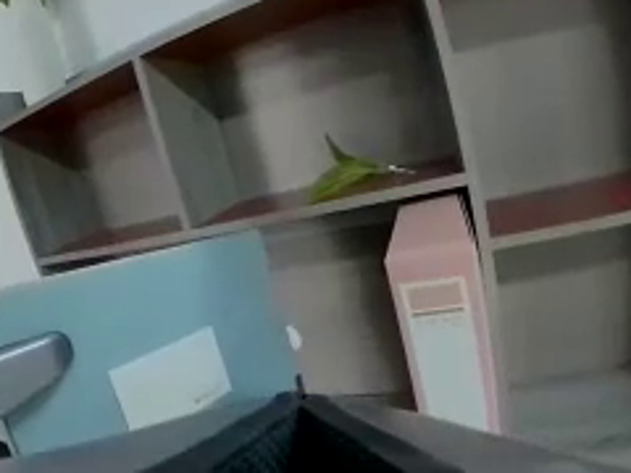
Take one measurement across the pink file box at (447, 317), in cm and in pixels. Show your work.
True span ≈ 5.8 cm
Opposite edges: (400, 327), (485, 310)
Apparent span = √((485 - 400)² + (327 - 310)²) = 87 px
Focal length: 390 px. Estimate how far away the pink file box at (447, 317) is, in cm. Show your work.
Distance from the camera = focal length · true span / apparent span = 390 · 5.8 / 87 = 26.0 cm
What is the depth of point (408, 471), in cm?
6.7
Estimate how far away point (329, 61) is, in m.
0.482
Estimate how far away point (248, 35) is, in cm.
46.6
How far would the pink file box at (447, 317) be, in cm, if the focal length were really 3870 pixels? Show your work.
Distance from the camera = focal length · true span / apparent span = 3870 · 5.8 / 87 = 258.0 cm
